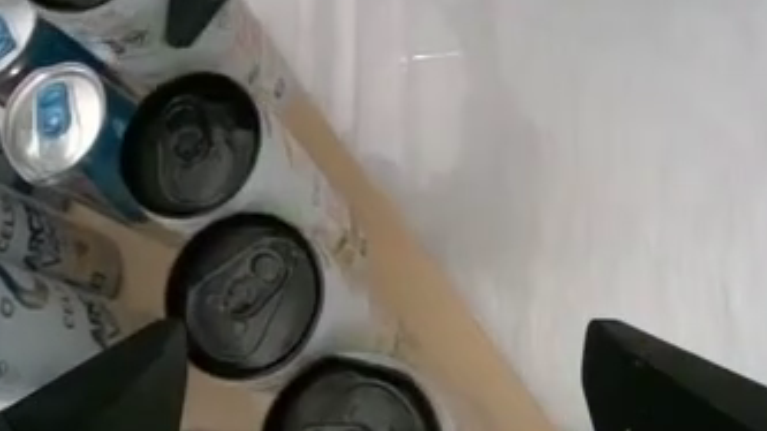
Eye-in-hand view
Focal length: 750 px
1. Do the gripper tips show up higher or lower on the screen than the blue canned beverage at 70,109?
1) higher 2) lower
2) lower
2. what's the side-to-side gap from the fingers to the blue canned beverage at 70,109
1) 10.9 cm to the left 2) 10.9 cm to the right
1) 10.9 cm to the left
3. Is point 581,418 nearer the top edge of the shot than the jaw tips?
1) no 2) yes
1) no
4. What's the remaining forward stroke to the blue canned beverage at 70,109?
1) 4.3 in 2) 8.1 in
2) 8.1 in
